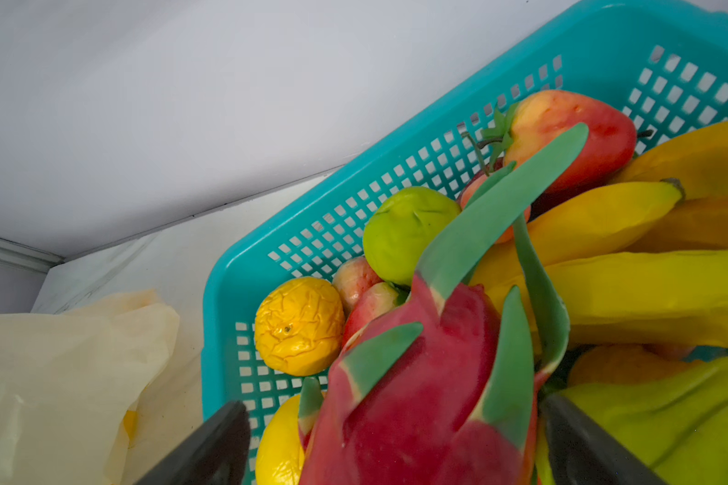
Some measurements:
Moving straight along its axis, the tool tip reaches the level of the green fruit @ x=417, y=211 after 0.128 m.
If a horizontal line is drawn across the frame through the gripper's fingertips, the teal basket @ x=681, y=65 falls above it.
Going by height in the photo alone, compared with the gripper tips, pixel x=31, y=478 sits lower.
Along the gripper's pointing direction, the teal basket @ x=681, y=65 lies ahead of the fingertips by 0.135 m.
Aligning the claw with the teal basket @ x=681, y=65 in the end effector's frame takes 0.168 m right and 0.089 m up.
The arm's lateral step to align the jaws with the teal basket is 0.168 m right.
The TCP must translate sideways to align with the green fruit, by 0.019 m right.
